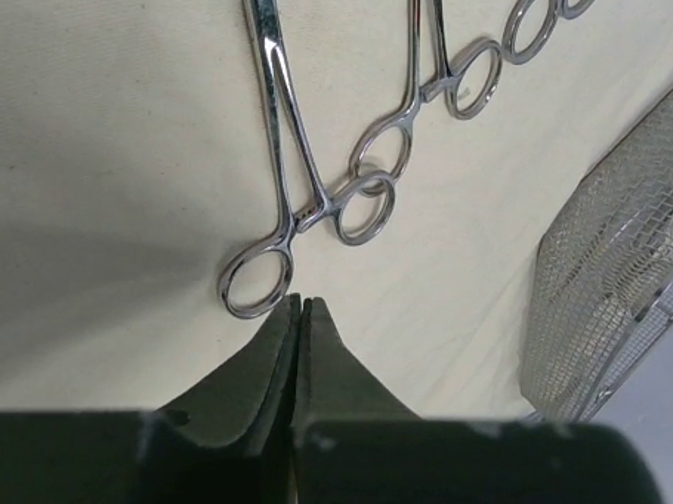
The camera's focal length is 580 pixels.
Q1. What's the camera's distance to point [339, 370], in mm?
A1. 94mm

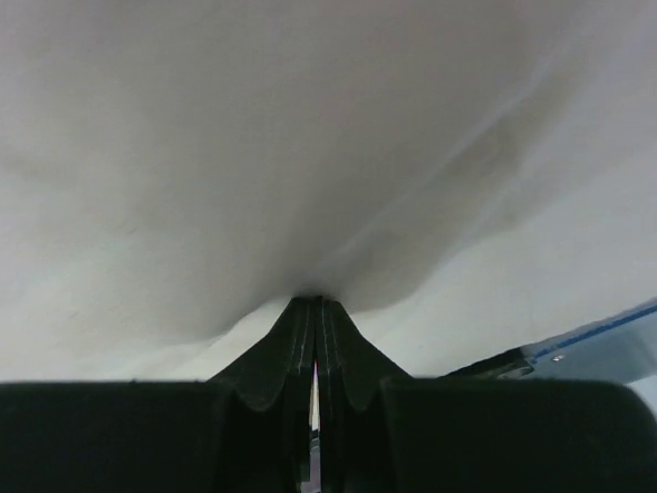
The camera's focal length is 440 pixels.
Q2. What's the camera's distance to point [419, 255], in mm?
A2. 146mm

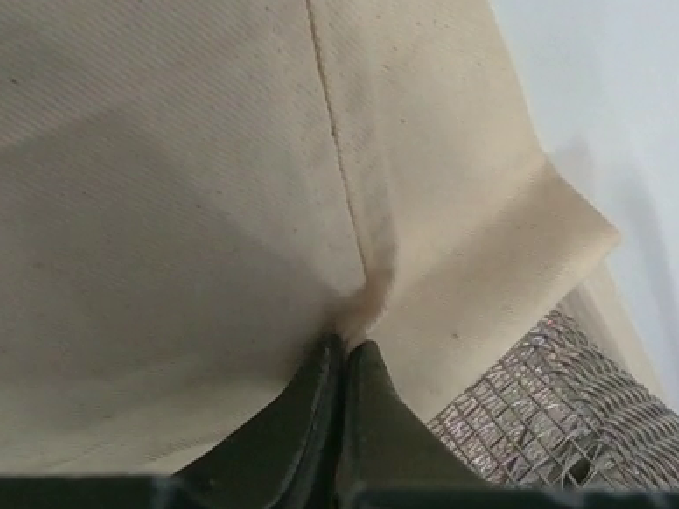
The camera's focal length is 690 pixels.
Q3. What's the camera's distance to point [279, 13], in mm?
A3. 101mm

